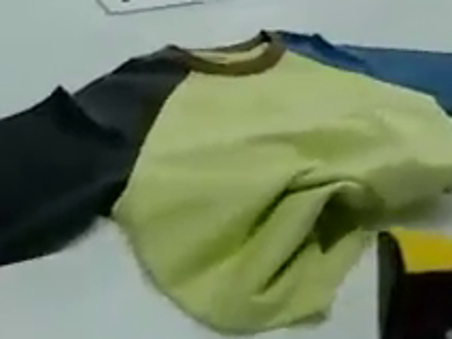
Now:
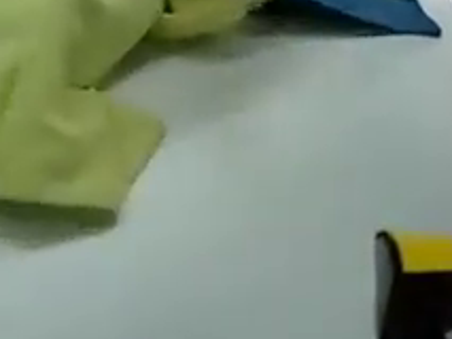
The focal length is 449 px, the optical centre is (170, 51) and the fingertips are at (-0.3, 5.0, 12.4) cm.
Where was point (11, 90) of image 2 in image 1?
[250, 209]
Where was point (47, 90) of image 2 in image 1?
[281, 206]
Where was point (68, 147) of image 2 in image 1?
[305, 260]
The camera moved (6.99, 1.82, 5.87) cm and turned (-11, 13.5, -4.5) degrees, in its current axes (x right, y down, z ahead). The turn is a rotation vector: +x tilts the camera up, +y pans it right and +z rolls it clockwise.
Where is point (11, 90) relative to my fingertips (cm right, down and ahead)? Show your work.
In image 1: (250, 209)
Lens distortion: too large to triangulate
Depth by eye ≈ 23.1 cm
Right of the camera ≈ -8.5 cm
Down from the camera ≈ 2.1 cm
From the fingertips = (right, down, depth) - fingertips = (-8.5, 2.1, 23.1) - (-0.3, 5.0, 12.4) = (-8.2, -2.9, 10.7) cm
If I closed now, would that point be between the fingertips? no
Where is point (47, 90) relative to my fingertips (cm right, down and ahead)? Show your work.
In image 1: (281, 206)
Lens distortion: too large to triangulate
Depth by eye ≈ 23.1 cm
Right of the camera ≈ -6.5 cm
Down from the camera ≈ 2.1 cm
From the fingertips = (right, down, depth) - fingertips = (-6.5, 2.1, 23.1) - (-0.3, 5.0, 12.4) = (-6.2, -2.9, 10.7) cm
If I closed now, would that point be between the fingertips? no
